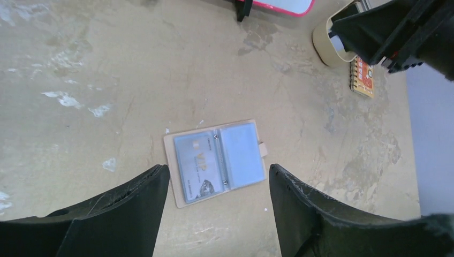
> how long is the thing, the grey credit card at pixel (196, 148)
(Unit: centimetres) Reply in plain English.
It's 9.3 centimetres long.
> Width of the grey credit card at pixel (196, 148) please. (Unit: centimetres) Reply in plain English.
Around 5.7 centimetres, I'd say.
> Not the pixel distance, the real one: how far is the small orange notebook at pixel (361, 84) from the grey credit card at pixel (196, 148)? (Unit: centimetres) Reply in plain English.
It's about 43.7 centimetres.
